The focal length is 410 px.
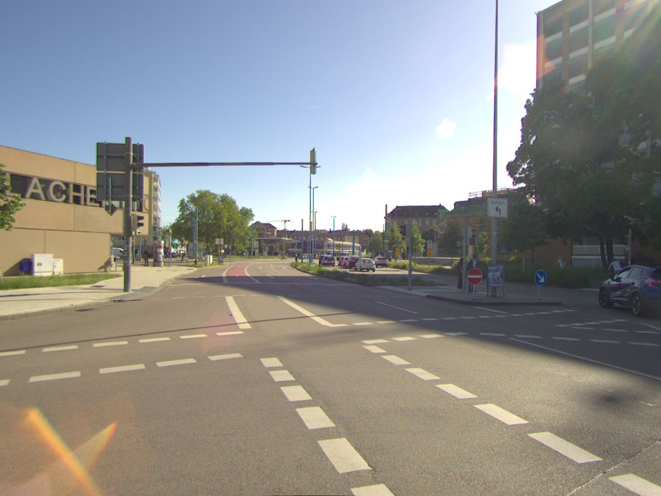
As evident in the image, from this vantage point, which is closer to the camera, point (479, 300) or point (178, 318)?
point (178, 318)

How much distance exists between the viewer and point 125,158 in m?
16.6

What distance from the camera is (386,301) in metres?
13.4

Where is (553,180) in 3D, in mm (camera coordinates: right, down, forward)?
(17662, -5161, 33188)

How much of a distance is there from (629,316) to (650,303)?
2.78 ft

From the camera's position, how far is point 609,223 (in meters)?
30.6

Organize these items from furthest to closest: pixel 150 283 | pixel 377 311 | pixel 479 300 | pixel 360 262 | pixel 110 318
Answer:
1. pixel 360 262
2. pixel 150 283
3. pixel 479 300
4. pixel 377 311
5. pixel 110 318

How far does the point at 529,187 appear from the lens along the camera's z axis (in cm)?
3736

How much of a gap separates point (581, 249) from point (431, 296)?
40.2m

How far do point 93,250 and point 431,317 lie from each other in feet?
89.8

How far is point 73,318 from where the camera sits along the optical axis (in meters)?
9.01

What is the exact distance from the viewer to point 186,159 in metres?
17.3

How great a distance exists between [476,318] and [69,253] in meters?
27.5

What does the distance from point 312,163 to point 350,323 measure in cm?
1151

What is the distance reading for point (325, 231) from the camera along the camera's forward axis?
73.2 meters

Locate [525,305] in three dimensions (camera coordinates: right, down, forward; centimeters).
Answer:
(645, 184, 1376)

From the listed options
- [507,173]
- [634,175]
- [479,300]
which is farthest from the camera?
[507,173]

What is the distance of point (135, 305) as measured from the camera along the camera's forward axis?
37.1 ft

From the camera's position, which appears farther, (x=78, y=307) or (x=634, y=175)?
(x=634, y=175)

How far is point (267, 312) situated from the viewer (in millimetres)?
10062

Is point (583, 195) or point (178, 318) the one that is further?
point (583, 195)

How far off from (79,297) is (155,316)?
505 centimetres

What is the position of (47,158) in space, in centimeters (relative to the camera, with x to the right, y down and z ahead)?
(-1858, -563, 2592)
